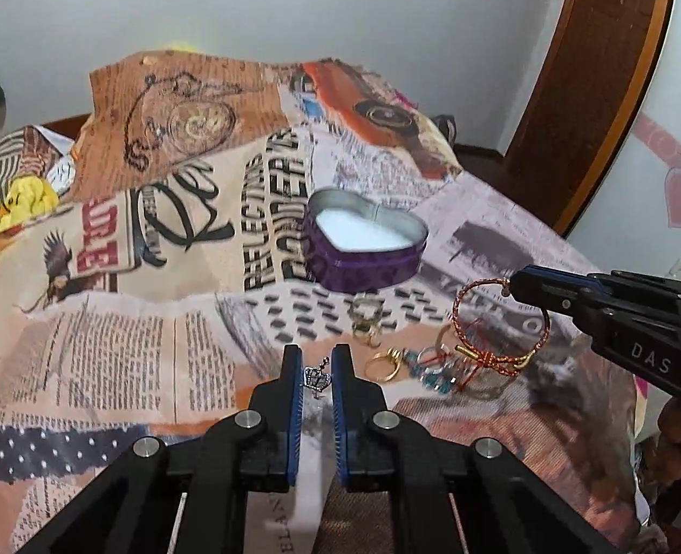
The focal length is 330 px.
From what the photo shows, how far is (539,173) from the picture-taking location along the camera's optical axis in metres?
1.775

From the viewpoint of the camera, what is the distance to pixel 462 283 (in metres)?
0.265

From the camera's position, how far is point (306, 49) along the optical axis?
1240 millimetres

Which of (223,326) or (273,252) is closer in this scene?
(223,326)

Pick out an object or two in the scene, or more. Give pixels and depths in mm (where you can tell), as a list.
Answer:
- purple heart-shaped tin [364,243]
- bedspread [129,313]: 186 mm
- wooden door [588,59]
- small silver earring [318,379]

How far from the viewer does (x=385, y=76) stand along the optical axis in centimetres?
146.7

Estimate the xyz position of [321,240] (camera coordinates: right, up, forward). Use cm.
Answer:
(-1.3, 2.5, 22.3)

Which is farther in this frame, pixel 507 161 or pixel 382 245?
pixel 507 161

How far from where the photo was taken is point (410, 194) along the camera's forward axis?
36.8 cm

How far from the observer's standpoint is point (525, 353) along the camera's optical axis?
19.7 centimetres

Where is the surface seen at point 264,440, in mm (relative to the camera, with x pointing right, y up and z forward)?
(-18, -41, 74)

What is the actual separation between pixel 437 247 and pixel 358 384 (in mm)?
227

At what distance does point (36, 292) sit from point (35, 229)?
75mm

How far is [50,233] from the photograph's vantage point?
0.217m

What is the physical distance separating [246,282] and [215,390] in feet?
0.283

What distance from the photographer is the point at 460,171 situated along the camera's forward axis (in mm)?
447

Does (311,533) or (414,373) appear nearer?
(311,533)

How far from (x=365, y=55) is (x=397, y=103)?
885 millimetres
